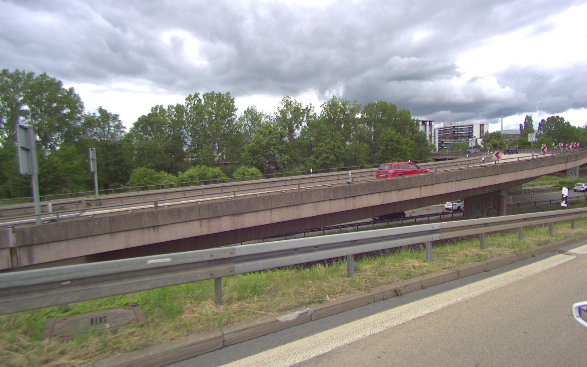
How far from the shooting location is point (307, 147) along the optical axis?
77.1 meters

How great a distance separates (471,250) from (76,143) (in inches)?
2595

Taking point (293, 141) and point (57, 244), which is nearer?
point (57, 244)

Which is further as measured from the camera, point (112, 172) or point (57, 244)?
point (112, 172)

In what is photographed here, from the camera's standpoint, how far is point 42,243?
9.77 meters

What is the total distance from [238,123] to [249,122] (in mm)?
2680

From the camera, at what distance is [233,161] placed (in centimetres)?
7742

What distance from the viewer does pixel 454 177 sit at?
721 inches

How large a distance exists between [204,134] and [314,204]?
55.6 m

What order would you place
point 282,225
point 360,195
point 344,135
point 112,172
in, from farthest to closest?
point 344,135 > point 112,172 > point 282,225 > point 360,195

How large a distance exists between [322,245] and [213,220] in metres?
13.1

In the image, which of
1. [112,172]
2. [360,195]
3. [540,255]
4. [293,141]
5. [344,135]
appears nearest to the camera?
[540,255]

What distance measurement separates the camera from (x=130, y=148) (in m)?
61.5

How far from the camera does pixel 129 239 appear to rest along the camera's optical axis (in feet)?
35.6

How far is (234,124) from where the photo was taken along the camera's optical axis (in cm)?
7033

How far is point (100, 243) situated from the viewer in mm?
10474

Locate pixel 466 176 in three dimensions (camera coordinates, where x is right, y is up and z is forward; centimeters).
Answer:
(1073, 53, 1888)

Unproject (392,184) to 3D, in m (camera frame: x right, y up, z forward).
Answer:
(5.14, 0.04, 16.05)

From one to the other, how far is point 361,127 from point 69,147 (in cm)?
6099

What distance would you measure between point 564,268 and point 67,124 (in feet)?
220

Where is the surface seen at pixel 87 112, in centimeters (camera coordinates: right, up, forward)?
(-4009, 1353, 5802)

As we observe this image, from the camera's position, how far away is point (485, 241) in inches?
285

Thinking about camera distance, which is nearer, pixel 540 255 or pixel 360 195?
pixel 540 255
